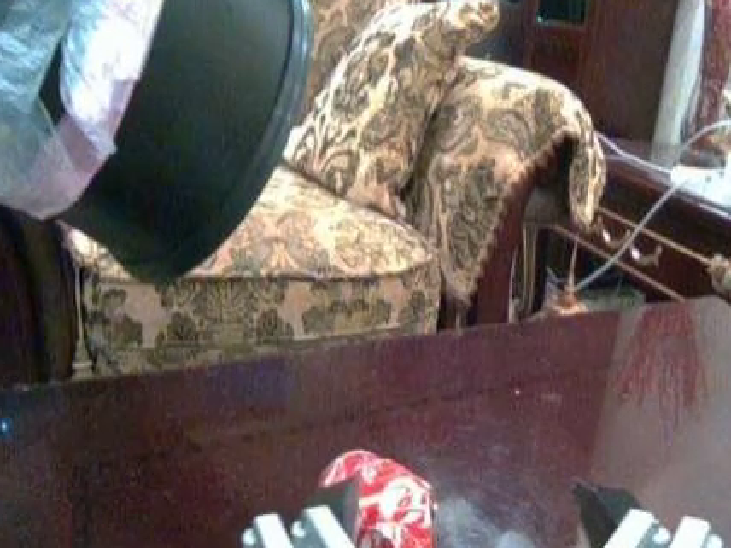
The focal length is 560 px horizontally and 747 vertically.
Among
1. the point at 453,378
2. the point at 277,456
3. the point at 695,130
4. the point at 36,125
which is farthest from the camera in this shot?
the point at 695,130

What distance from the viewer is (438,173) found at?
3.384 feet

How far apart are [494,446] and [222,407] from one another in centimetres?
18.5

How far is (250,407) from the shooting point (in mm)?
387

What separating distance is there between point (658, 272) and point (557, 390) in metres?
1.035

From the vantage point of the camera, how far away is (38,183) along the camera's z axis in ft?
1.067

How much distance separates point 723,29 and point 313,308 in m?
1.707

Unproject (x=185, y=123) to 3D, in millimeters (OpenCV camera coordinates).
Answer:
(-106, -67, 351)

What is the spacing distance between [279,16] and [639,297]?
4.102ft

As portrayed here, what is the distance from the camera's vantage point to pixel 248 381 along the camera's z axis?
0.414m

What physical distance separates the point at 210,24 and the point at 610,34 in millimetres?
2074

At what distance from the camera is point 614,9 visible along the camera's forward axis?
2031 mm

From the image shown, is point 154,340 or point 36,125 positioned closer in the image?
point 36,125

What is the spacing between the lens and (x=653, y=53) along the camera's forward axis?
7.020 ft

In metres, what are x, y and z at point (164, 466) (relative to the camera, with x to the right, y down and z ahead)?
(-0.115, 0.084, 0.331)

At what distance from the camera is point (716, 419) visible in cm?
41.1

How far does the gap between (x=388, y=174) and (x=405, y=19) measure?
0.271 meters

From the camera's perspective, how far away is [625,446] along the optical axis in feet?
1.224

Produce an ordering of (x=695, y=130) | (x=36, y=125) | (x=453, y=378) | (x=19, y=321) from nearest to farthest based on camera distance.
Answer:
(x=36, y=125)
(x=453, y=378)
(x=19, y=321)
(x=695, y=130)

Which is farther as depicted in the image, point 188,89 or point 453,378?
point 453,378

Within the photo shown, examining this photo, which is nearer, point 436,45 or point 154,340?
point 154,340

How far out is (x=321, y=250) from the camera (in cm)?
87.7

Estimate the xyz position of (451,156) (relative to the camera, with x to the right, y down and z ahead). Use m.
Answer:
(0.160, -0.161, 1.012)
